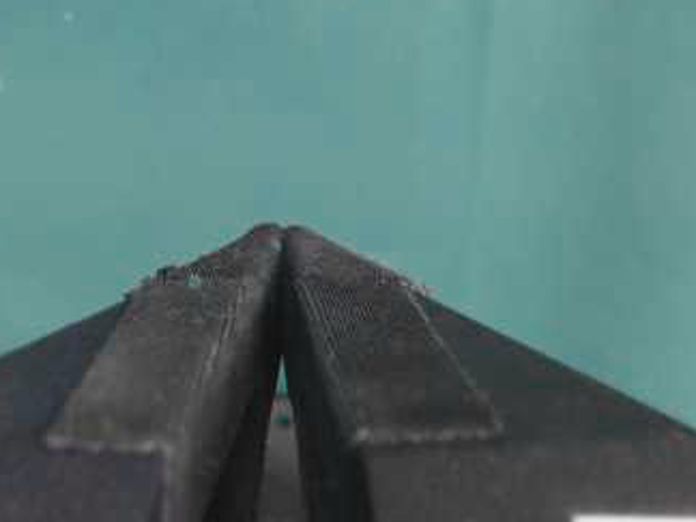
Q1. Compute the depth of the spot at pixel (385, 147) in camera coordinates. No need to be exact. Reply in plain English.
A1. That's 45 centimetres.

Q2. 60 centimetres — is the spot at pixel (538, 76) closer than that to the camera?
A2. Yep.

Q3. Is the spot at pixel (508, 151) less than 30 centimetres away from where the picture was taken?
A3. Nope.

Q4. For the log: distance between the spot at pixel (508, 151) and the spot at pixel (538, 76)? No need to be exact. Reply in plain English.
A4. ~3 centimetres

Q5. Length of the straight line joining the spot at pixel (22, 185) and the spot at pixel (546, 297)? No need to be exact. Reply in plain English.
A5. Straight line: 18 centimetres.

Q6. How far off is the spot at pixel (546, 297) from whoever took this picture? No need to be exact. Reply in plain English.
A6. Somewhere near 47 centimetres.

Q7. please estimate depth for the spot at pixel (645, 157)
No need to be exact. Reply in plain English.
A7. Roughly 46 centimetres.

